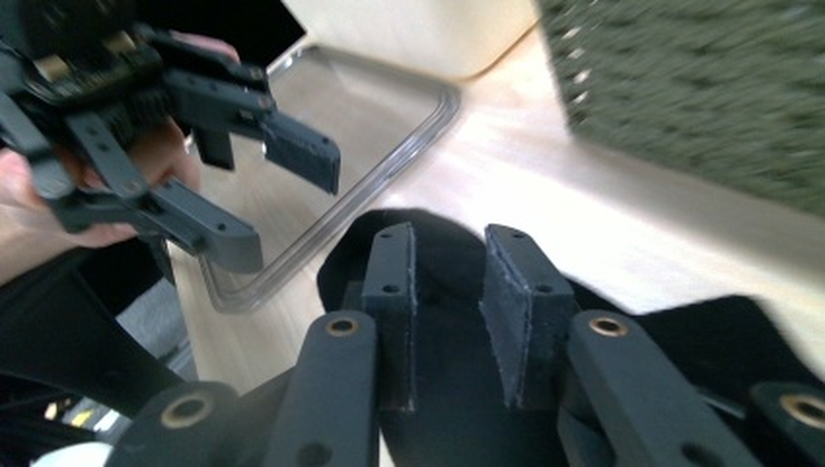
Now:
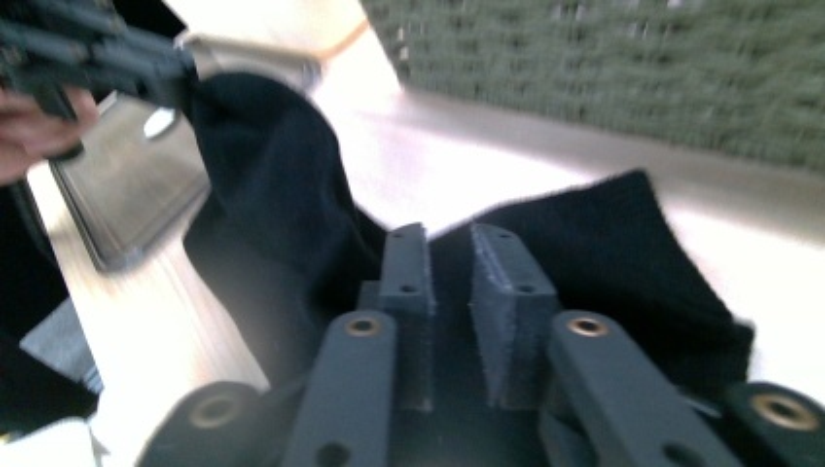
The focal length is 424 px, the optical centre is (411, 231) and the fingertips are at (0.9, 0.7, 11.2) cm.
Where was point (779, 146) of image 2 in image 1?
out of view
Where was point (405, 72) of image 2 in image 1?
[578, 119]
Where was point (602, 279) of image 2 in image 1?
out of view
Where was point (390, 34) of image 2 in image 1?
[571, 76]
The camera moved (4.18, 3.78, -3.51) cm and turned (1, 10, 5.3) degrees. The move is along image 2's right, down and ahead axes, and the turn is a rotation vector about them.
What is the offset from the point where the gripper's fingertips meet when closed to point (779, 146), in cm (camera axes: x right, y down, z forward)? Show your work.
Same point in image 1: out of view, so can't triangulate
Estimated depth ≈ 13.4 cm
Right of the camera = (x − centre x) × depth ÷ focal length = (779 − 411) × 13.4 ÷ 424 = 11.6 cm
Down from the camera = (y − centre y) × depth ÷ focal length = (146 − 231) × 13.4 ÷ 424 = -2.7 cm
Offset = (right, down, depth) − fingertips = (11.6, -2.7, 13.4) − (0.9, 0.7, 11.2) = (10.7, -3.4, 2.2) cm
Between the fingers? no
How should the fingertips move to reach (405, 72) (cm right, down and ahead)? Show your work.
Same point in image 1: (578, 119)
Lens distortion: small
With the camera's turn undone = (578, 119) rotated by (-1, -10, -5.3) degrees = (487, 121)
Parallax in x = 487 − 405 = 82 px
Pixels from centre = 487 − 411 = 76 px
Depth = (focal length × move right − pixels from centre × move ahead) ÷ parallax = (424 × 4.18 − 76 × (-3.51)) ÷ 82 = (1772.32 − (-266.76)) ÷ 82 = 2039.08 ÷ 82 = 24.9 cm
Right of the camera = (x − centre x) × depth ÷ focal length = (405 − 411) × 24.9 ÷ 424 = -0.4 cm
Down from the camera = (y − centre y) × depth ÷ focal length = (72 − 231) × 24.9 ÷ 424 = -9.3 cm
Offset = (right, down, depth) − fingertips = (-0.4, -9.3, 24.9) − (0.9, 0.7, 11.2) = (-1.3, -10.0, 13.7) cm
Between the fingers? no
